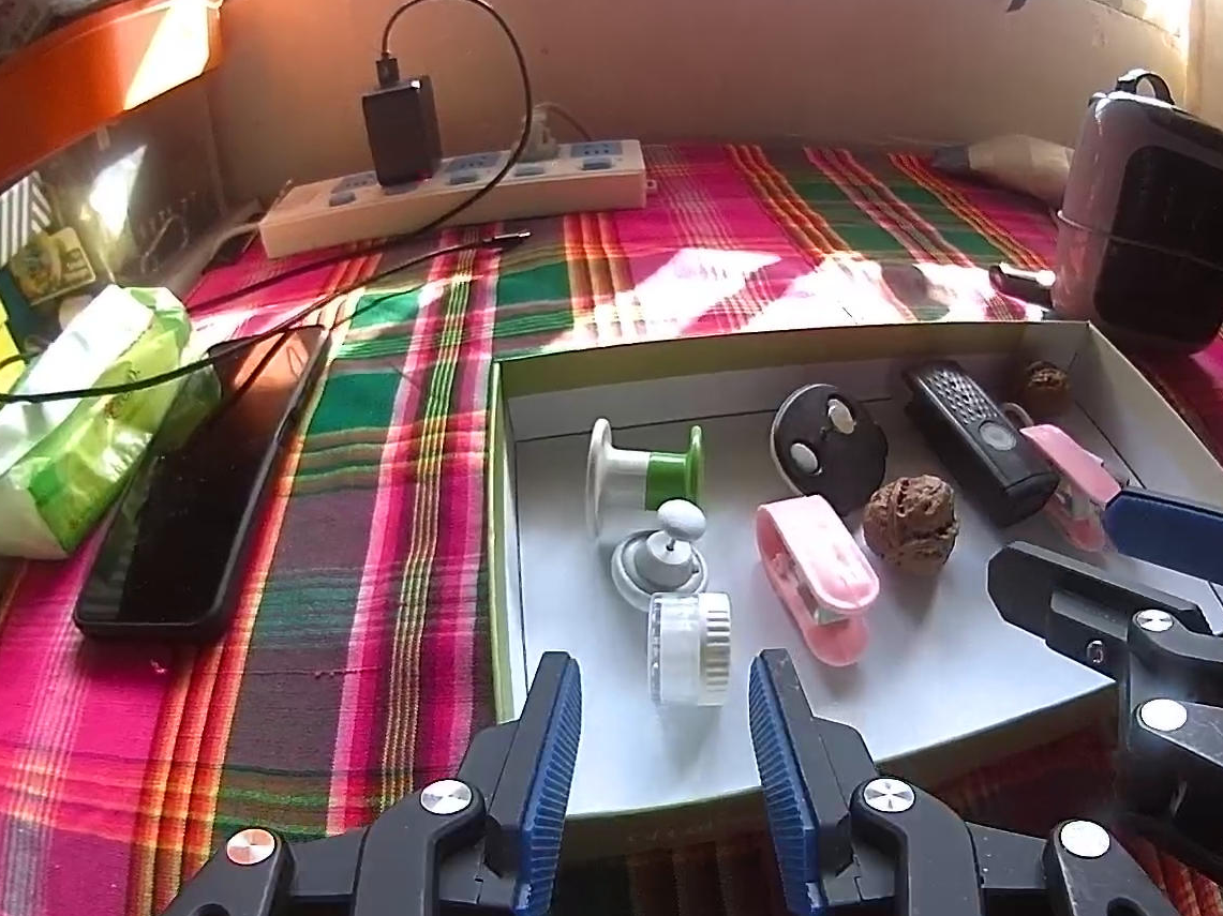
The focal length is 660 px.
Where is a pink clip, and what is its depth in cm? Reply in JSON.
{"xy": [821, 574], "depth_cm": 16.0}
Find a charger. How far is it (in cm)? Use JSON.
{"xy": [404, 138], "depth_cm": 34.4}
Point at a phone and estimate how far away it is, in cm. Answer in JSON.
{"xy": [172, 554], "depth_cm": 18.3}
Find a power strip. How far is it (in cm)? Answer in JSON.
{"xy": [583, 177], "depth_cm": 35.9}
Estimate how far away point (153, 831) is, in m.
0.13
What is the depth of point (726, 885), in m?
0.13
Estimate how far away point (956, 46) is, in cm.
42.7
